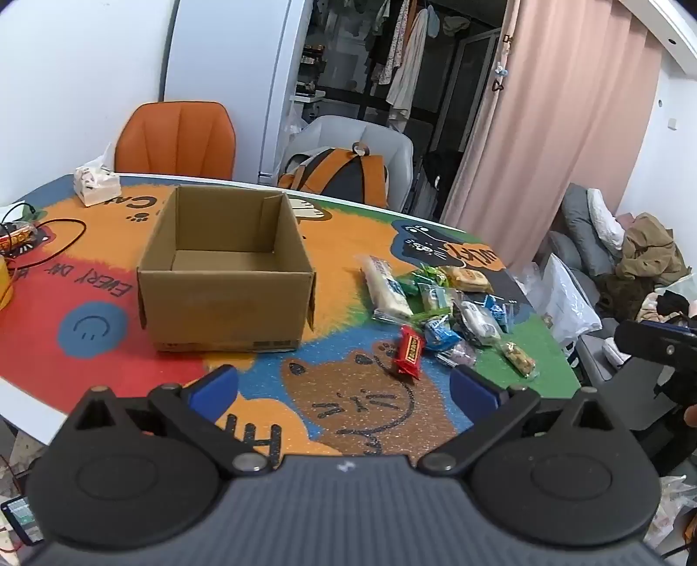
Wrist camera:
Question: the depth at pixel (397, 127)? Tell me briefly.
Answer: It's 2.56 meters away.

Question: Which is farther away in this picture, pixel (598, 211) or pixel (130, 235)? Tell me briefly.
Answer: It's pixel (598, 211).

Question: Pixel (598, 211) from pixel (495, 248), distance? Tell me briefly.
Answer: I'd say 0.83 meters.

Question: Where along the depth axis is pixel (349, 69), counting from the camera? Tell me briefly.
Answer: Maybe 2.86 meters.

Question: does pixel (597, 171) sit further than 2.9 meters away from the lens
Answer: No

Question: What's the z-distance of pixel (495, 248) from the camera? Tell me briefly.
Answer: Roughly 1.99 meters.

